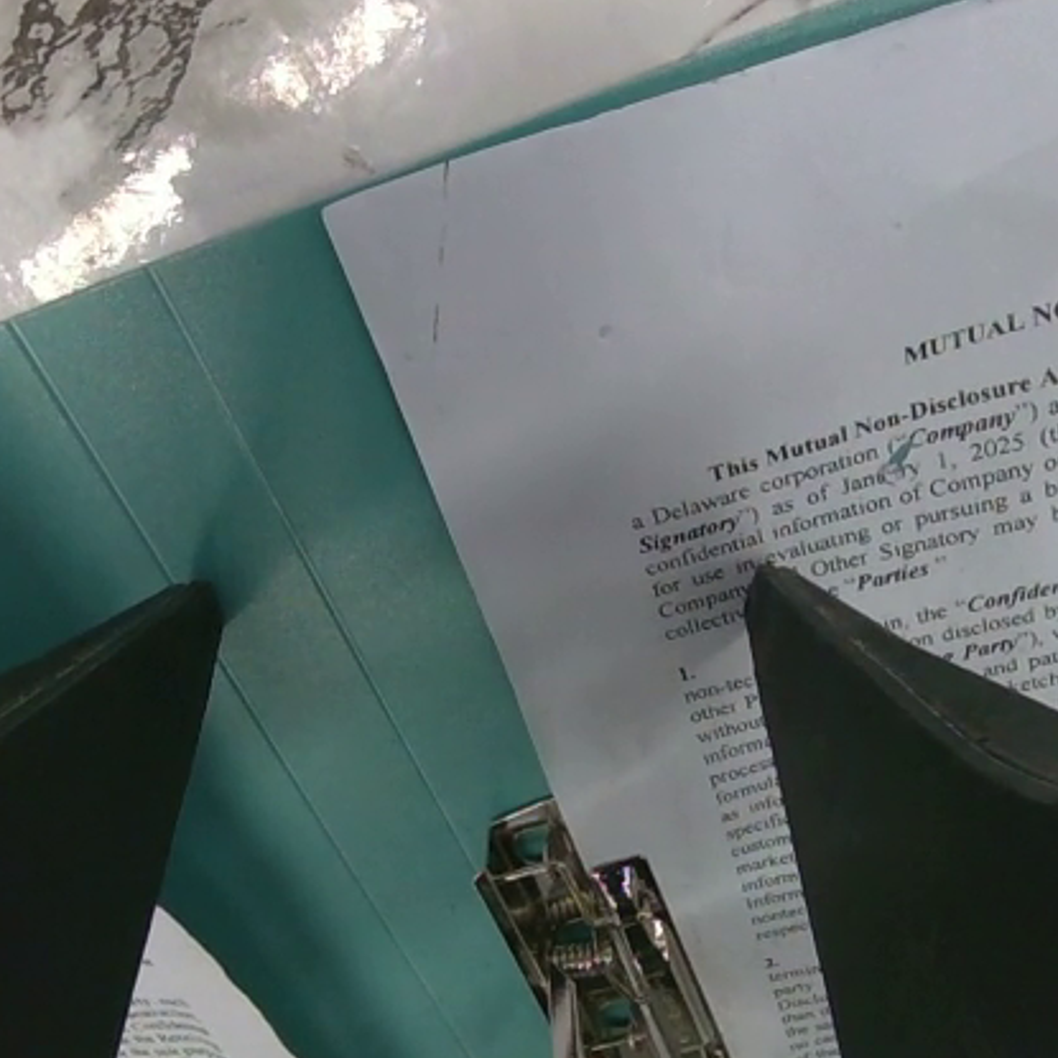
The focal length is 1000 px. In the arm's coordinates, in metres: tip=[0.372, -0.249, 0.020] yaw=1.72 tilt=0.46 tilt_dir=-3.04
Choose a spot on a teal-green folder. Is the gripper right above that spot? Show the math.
Teal-green folder: pixel (187, 421)
Spot straight below the gripper: (481, 589)
Error right in the image ~ -0.041 m
Error up in the image ~ 0.026 m
Image right, in the arm's axes = (cos(yaw), sin(yaw)) = (cos(1.72), sin(1.72)) = (-0.149, 0.989)
Image up, in the arm's axes = (-sin(yaw), cos(yaw)) = (-0.989, -0.149)
Move = error right * image right + error up * image up = -0.041 * (-0.149, 0.989) + 0.026 * (-0.989, -0.149) = (-0.020, -0.044) m
New position = tip + move = (0.372, -0.249) + (-0.020, -0.044) = (0.352, -0.293) m
Length of the move = sqrt((-0.020)**2 + (-0.044)**2) = 0.048 m
Lined up (within 0.02 m)? 0.048 >= 0.02, so no
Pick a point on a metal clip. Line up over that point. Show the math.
Metal clip: pixel (587, 931)
Spot straight below the gripper: (481, 589)
Error right in the image ~ 0.016 m
Error up in the image ~ -0.072 m
Image right, in the arm's axes = (cos(yaw), sin(yaw)) = (cos(1.72), sin(1.72)) = (-0.149, 0.989)
Image up, in the arm's axes = (-sin(yaw), cos(yaw)) = (-0.989, -0.149)
Move = error right * image right + error up * image up = 0.016 * (-0.149, 0.989) + (-0.072) * (-0.989, -0.149) = (0.069, 0.027) m
New position = tip + move = (0.372, -0.249) + (0.069, 0.027) = (0.441, -0.222) m
Length of the move = sqrt(0.069**2 + 0.027**2) = 0.074 m
Lined up before moving (within 0.02 m)? 0.074 >= 0.02, so no
